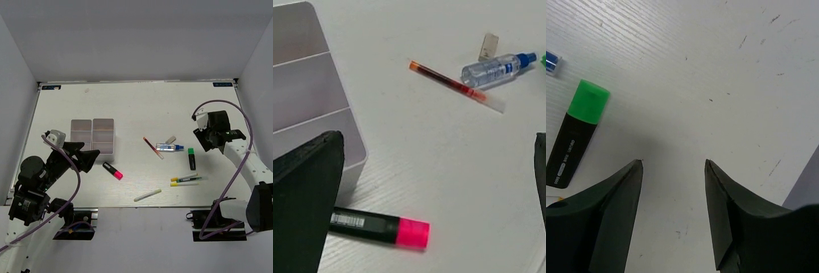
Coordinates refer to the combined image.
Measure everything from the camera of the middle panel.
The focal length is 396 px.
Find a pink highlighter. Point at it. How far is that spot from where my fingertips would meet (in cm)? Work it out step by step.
Where the fingertips would meet: at (436, 140), depth ≈ 14.9 cm
Pink highlighter: at (378, 228), depth ≈ 38.9 cm
Ahead = object depth - fingertip depth = 38.9 - 14.9 = 24.0 cm
Right of the fingertips ≈ -6.6 cm
Down from the fingertips ≈ 11.4 cm
Straight-line distance = √(ahead² + right² + down²) = √(24.0² + (-6.6)² + 11.4²) = 27.4 cm
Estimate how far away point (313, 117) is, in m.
0.444
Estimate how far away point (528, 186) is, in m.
0.489
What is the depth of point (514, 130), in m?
0.530
